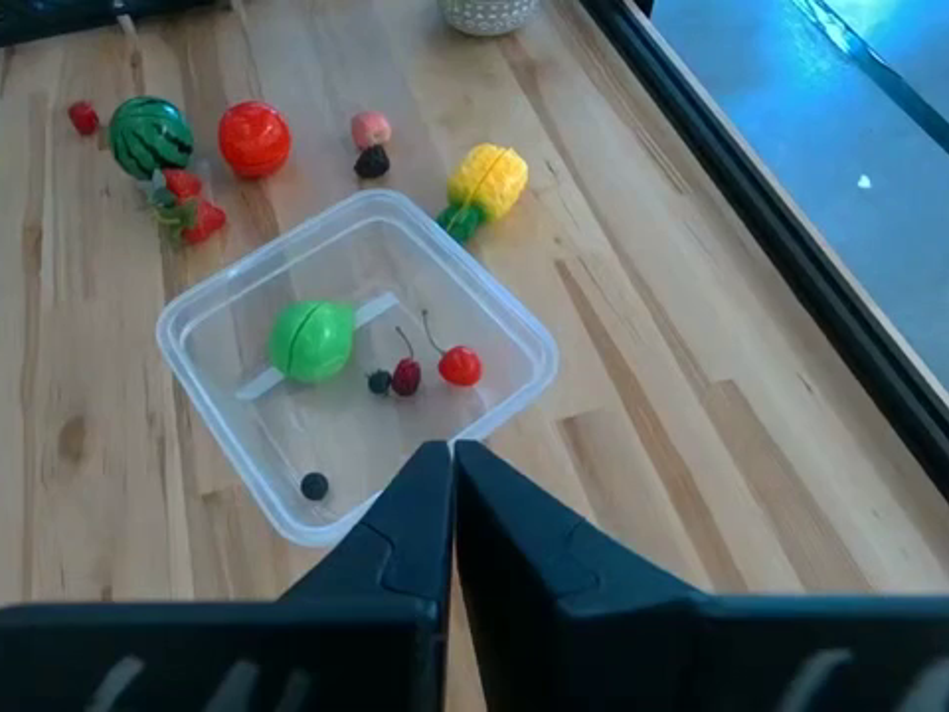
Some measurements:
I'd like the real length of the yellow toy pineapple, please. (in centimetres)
approx. 7.4 centimetres

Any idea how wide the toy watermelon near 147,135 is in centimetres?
approx. 5.8 centimetres

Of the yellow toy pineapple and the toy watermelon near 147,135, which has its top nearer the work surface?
the yellow toy pineapple

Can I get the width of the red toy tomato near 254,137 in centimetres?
approx. 5.2 centimetres

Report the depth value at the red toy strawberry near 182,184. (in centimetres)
approx. 46.0 centimetres

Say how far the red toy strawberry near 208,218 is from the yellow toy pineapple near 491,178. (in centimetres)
approx. 20.4 centimetres

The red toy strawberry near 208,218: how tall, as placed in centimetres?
approx. 2.2 centimetres

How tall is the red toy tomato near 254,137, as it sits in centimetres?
approx. 4.2 centimetres

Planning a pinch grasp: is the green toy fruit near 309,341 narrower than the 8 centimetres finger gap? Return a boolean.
true

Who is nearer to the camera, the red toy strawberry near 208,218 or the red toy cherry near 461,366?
the red toy cherry

